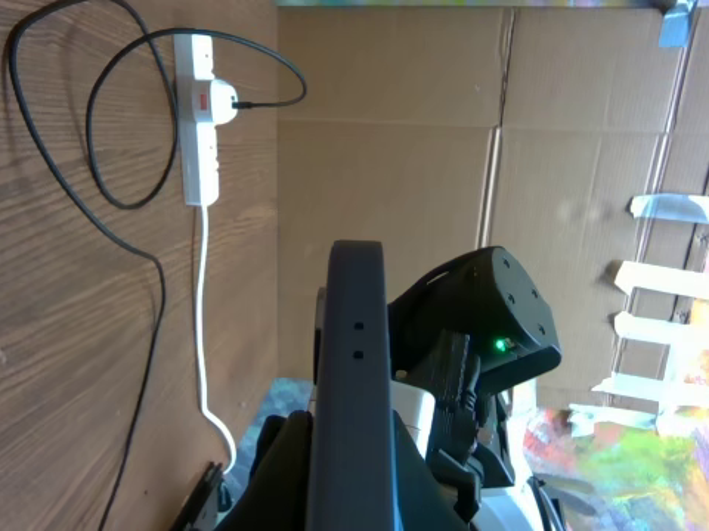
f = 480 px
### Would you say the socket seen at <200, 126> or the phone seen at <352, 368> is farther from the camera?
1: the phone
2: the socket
2

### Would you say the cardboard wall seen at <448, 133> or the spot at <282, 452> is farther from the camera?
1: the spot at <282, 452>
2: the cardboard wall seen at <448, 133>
2

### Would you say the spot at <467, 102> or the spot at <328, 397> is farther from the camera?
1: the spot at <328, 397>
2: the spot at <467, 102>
2

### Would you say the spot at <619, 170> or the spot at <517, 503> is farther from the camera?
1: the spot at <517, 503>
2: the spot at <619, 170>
2

